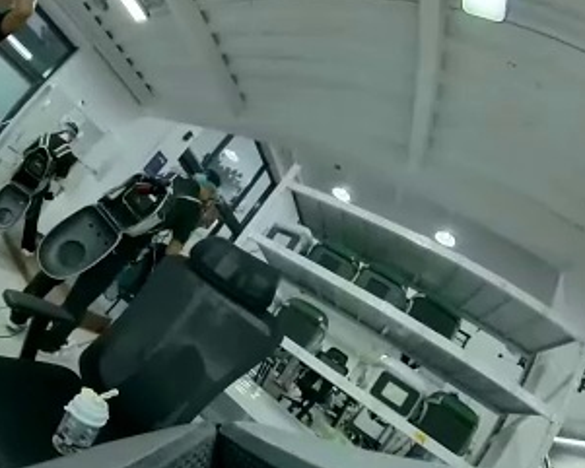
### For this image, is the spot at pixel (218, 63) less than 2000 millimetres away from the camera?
No

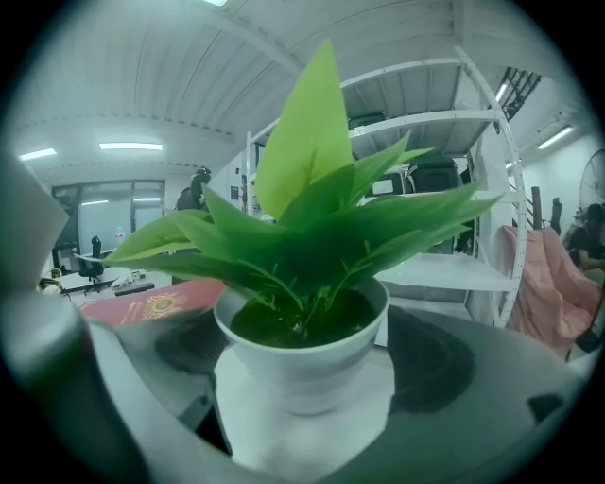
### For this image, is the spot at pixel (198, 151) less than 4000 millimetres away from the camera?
Yes

